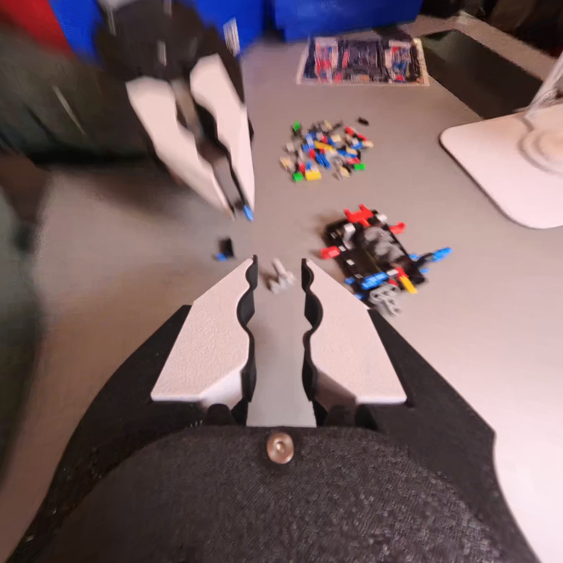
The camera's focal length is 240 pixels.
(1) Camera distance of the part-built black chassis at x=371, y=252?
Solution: 19.9 centimetres
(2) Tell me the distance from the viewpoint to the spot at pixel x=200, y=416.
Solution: 6.3 centimetres
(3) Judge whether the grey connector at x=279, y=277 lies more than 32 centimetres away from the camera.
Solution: No
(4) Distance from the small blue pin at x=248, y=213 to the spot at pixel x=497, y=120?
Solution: 37.1 centimetres
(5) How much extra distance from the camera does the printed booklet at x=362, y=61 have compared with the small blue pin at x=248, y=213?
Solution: 24.1 centimetres
